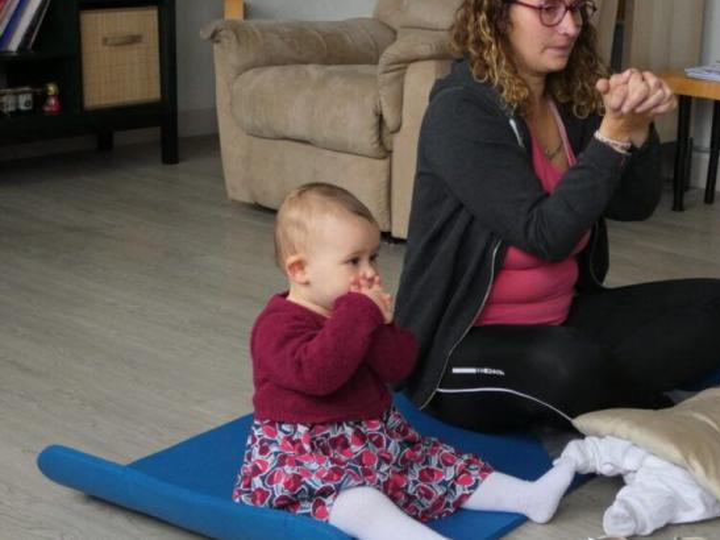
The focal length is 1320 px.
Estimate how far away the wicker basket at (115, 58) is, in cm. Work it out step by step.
Edge pixels: (120, 8), (120, 106)
Real size: about 32.3 cm
Size in pixels = 106 - 8 = 98 px
Depth = focal length * real size / size in pixels = 1320 * 32.3 / 98 = 435.1 cm
